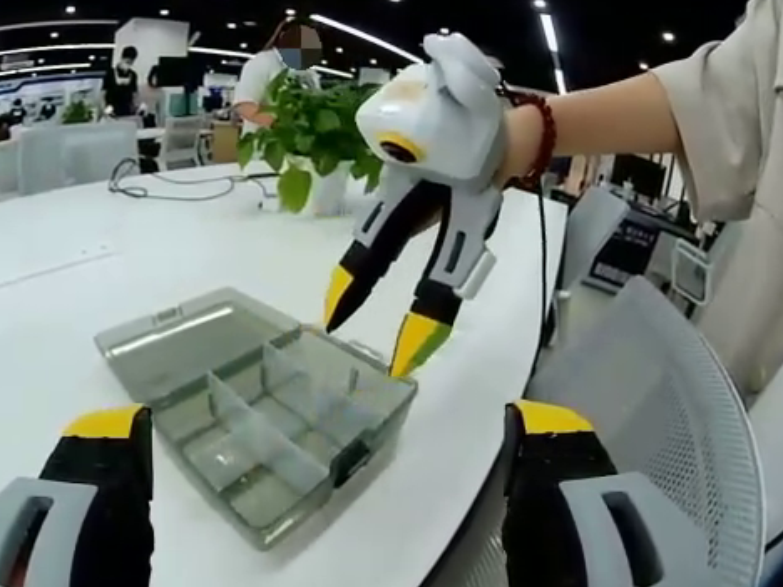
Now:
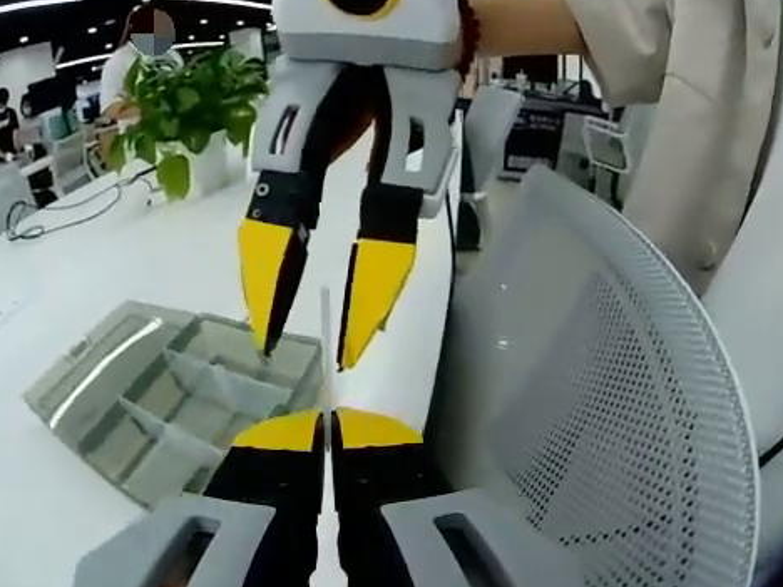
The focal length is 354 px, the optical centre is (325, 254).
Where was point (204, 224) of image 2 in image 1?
[312, 244]
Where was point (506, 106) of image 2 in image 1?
[609, 212]
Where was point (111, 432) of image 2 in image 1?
[184, 400]
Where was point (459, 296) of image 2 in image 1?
[536, 379]
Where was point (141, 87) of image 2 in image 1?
[283, 96]
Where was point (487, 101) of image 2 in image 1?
[593, 203]
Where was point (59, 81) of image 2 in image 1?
[189, 62]
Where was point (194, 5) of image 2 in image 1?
[334, 32]
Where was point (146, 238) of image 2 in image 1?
[252, 237]
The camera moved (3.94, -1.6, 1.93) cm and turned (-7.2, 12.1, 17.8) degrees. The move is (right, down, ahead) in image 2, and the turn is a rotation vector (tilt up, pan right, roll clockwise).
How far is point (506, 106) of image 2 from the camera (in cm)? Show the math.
Same point in image 1: (609, 212)
Lens distortion: too large to triangulate
Estimated depth ≈ 104.4 cm
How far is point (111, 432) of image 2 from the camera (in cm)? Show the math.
Same point in image 1: (184, 400)
Lens distortion: too large to triangulate
Estimated depth ≈ 19.2 cm
